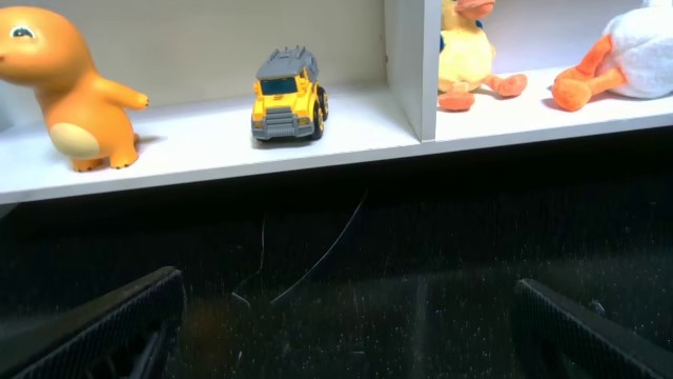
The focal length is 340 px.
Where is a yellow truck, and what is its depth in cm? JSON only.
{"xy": [289, 95], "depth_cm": 31.3}
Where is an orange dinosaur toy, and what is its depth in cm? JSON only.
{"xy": [72, 97], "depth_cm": 28.9}
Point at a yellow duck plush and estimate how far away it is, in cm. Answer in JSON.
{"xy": [469, 58], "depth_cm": 33.2}
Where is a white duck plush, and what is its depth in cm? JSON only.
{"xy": [620, 63], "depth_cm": 29.1}
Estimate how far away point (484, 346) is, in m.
0.233
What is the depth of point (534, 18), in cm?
39.3
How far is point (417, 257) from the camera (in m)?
0.310
